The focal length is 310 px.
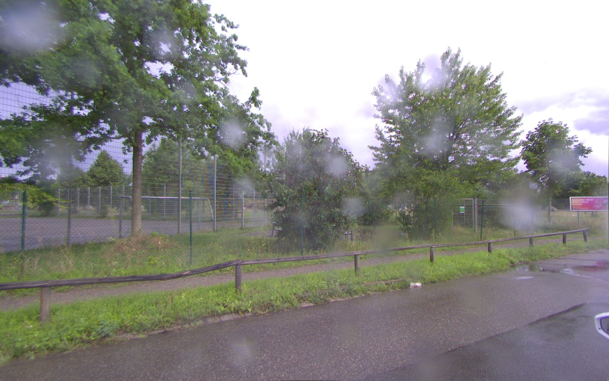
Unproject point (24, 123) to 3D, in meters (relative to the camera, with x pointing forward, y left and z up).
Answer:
(7.57, 6.85, 1.62)

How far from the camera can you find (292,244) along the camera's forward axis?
1020 cm

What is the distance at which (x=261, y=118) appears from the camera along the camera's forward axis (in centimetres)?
1344

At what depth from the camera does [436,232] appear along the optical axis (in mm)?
14273

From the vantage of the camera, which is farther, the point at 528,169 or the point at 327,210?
the point at 528,169

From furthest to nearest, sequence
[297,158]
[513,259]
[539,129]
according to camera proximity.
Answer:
[539,129]
[297,158]
[513,259]

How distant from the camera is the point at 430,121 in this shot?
55.5 ft

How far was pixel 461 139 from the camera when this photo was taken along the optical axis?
16106 millimetres

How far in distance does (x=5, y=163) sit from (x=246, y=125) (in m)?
6.96

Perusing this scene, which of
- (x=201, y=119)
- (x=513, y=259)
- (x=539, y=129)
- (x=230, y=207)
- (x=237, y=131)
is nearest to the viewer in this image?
(x=513, y=259)

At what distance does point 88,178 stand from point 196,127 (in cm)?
4118

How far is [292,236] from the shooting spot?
33.8 ft

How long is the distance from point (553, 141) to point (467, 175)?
7.93m

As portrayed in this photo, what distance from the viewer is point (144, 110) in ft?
34.3

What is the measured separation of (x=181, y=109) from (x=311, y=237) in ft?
21.6

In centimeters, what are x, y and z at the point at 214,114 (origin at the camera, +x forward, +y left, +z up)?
(934, 276, 226)

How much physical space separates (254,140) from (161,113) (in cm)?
340

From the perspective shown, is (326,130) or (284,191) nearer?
(284,191)

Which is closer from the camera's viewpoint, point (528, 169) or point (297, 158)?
point (297, 158)

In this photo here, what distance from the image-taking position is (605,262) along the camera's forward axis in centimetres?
1813

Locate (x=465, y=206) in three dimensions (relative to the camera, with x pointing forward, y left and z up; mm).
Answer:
(22194, -11299, -937)

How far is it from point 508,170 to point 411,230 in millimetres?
7408

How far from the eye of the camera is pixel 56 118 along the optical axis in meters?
8.20
